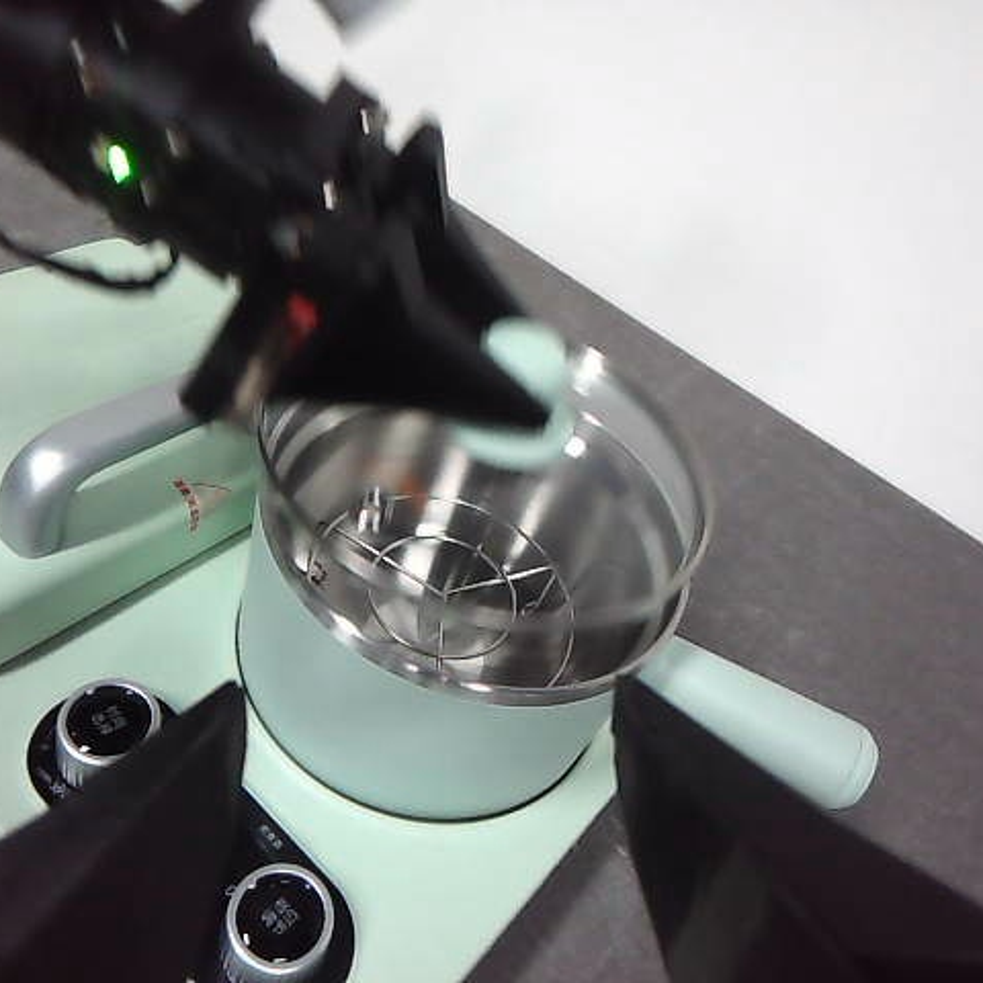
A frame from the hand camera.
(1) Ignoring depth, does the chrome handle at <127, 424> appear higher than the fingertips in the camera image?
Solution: yes
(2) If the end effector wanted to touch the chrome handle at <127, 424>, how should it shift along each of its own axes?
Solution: 0.107 metres to the left, then 0.026 metres down, then 0.211 metres forward
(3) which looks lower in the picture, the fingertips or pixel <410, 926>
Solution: pixel <410, 926>
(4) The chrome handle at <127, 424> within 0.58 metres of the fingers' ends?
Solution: yes
